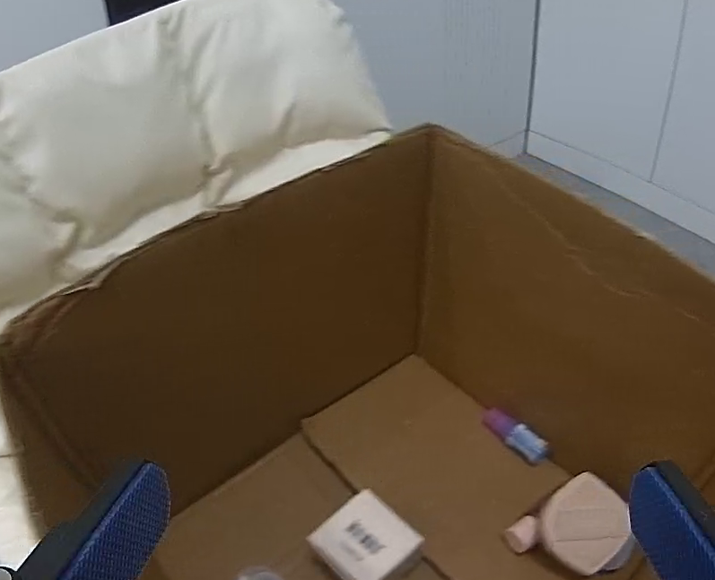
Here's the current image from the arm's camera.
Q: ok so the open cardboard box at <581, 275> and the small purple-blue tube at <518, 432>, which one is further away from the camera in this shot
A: Depth comparison of the open cardboard box at <581, 275> and the small purple-blue tube at <518, 432>: the farther is the small purple-blue tube.
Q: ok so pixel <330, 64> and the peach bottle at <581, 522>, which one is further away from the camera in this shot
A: Depth comparison of pixel <330, 64> and the peach bottle at <581, 522>: the farther is pixel <330, 64>.
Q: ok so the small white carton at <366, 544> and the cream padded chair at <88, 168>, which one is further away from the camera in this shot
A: Depth comparison of the small white carton at <366, 544> and the cream padded chair at <88, 168>: the farther is the cream padded chair.
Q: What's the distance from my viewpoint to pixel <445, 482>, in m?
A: Relative to the camera, pixel <445, 482> sits at a depth of 0.383 m.
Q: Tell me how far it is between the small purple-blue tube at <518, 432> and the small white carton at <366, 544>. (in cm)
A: Measured in 3D, the distance from the small purple-blue tube at <518, 432> to the small white carton at <366, 544> is 15.8 cm.
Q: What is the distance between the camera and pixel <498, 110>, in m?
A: Looking through the camera, pixel <498, 110> is about 1.451 m away.
